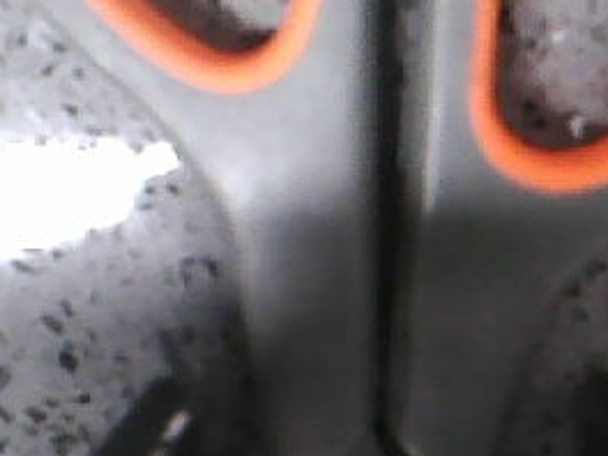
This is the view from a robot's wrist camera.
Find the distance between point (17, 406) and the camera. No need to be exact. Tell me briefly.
Maybe 0.13 m.

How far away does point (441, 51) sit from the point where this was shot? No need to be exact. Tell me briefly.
About 0.11 m.

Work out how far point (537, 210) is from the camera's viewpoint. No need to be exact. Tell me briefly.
Somewhere near 0.12 m.

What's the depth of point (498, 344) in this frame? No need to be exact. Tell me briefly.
I'd say 0.12 m.

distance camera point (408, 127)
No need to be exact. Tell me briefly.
That's 0.12 m.

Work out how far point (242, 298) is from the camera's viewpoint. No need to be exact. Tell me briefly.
Maybe 0.12 m.

